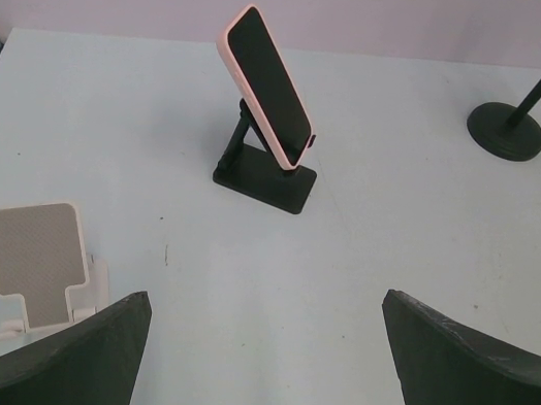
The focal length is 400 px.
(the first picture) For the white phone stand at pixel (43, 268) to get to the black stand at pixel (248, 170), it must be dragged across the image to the right.
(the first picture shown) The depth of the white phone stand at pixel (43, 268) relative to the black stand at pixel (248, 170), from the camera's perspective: closer.
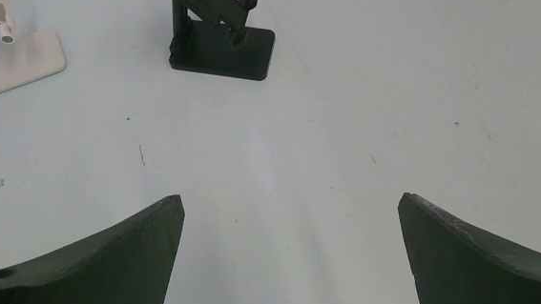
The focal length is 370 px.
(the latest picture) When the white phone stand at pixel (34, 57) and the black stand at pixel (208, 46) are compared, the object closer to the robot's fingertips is the black stand.
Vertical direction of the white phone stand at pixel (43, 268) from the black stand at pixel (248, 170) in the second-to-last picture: down
